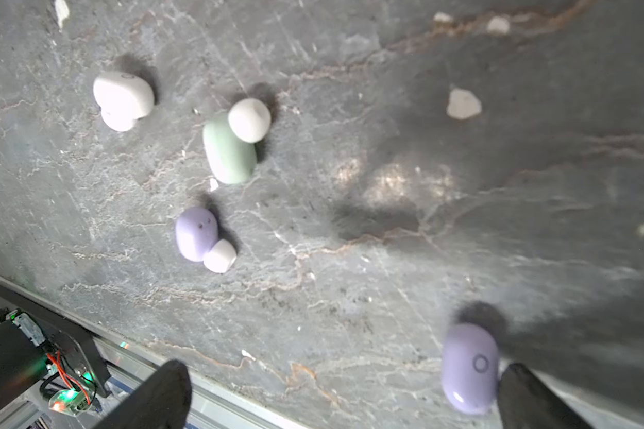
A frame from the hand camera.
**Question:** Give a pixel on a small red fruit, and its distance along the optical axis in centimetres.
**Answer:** Not in this picture.

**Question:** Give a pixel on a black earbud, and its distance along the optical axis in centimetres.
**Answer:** Not found.

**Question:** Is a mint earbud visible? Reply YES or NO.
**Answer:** YES.

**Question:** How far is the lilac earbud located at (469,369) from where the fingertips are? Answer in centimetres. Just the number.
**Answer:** 4

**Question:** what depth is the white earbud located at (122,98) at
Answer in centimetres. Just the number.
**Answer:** 12

